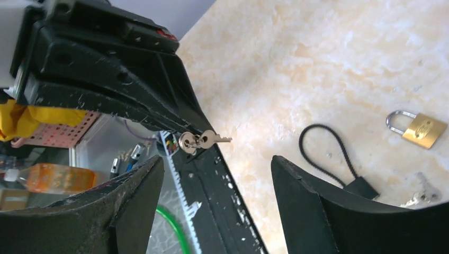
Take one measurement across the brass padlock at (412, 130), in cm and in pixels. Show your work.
Real size ≈ 3.7 cm
Endpoints: (409, 140), (420, 113)
Size in pixels = √((420 - 409)² + (140 - 113)²) = 29 px
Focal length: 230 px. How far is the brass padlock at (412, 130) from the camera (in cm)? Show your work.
Distance from the camera = focal length · real size / size in pixels = 230 · 3.7 / 29 = 29.3 cm
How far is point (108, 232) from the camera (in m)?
0.076
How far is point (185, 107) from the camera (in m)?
0.182
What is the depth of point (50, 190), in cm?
61.2
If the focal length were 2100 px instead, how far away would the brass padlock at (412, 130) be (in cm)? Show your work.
Distance from the camera = focal length · real size / size in pixels = 2100 · 3.7 / 29 = 267.9 cm
